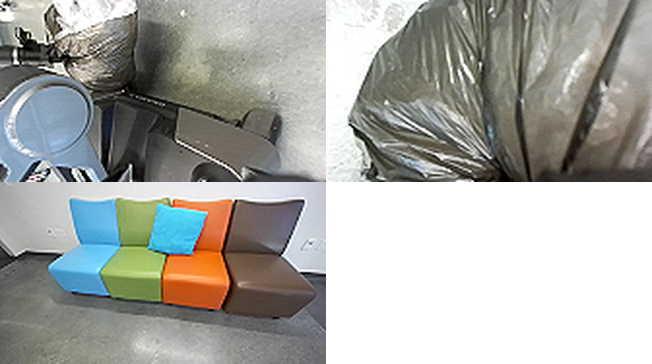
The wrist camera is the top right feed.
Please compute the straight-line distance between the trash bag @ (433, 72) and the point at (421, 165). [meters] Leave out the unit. 0.074
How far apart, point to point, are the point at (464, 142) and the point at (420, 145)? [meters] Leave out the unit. 0.038
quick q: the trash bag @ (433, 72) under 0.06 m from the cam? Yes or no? no
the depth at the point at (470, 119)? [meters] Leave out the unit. 0.131
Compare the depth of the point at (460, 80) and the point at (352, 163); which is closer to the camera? point at (460, 80)
